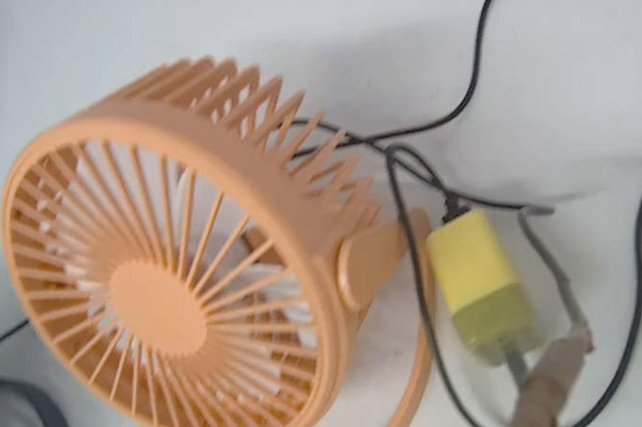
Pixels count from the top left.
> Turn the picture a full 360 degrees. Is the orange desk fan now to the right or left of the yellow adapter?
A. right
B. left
B. left
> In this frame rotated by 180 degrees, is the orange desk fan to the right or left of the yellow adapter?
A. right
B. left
A. right
